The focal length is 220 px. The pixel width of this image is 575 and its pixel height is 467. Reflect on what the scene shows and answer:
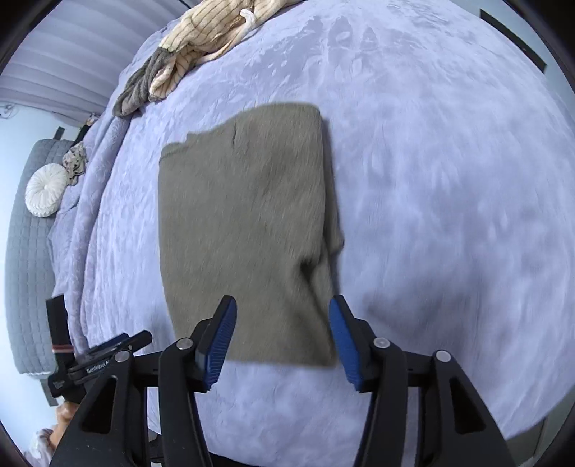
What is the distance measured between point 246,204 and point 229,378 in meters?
0.195

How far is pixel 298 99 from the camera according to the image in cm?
22.2

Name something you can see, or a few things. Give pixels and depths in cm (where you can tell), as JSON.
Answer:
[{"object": "round white cushion", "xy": [45, 189]}, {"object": "grey quilted headboard", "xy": [25, 251]}, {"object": "garment", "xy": [248, 223], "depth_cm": 22.7}, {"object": "bedspread", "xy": [449, 179], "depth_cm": 13.7}]

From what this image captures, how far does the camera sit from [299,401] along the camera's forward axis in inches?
6.66

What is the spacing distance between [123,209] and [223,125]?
1.084 ft

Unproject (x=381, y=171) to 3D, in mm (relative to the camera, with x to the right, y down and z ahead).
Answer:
(88, -64, 173)

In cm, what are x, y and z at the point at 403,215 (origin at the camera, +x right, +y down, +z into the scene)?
(9.8, -2.3, 15.8)

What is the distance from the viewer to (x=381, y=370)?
0.198 feet

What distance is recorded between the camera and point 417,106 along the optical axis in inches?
5.95

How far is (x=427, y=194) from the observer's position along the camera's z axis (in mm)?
148

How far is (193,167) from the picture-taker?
28.3cm

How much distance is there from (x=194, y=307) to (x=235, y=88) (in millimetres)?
315

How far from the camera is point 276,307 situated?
196mm

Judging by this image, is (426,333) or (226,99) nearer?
(426,333)

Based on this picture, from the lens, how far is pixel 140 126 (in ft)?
1.465

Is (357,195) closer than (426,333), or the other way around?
(426,333)

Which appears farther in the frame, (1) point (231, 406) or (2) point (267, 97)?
(2) point (267, 97)
